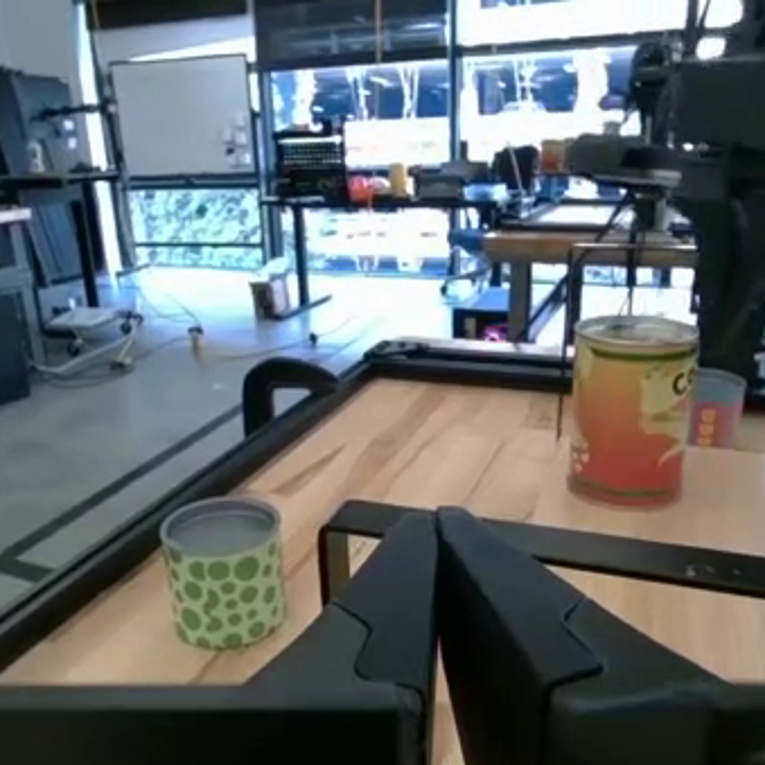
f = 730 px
To be in line with the can at <635, 362>, the fingertips should slide 0.138 m to the right.
Lining my fingers up with the lid at <224, 526> takes a sideways move of 0.087 m to the left.
The can at <635, 362> lies ahead of the gripper tips, along the gripper axis, by 0.291 m.
